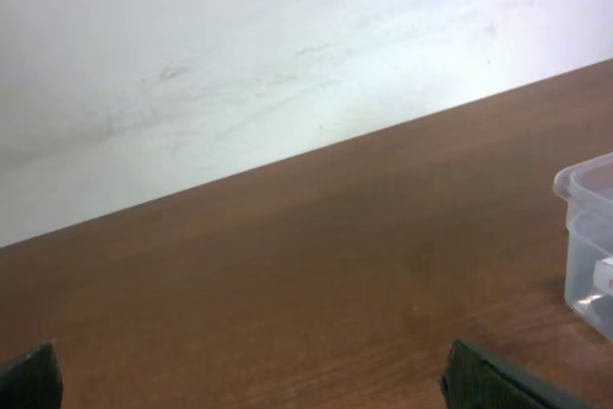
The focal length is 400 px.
Does the container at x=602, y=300 lie left or right of the jaws? Answer in a sentence.
Answer: Measured against the claw, the container lies right.
In the direction the fingers point, how far is the container ahead of the jaws (centimeters)? Answer in a sentence.
Answer: Depth-wise, along the approach, the container lies in front of the fingers by 12.7 centimetres.
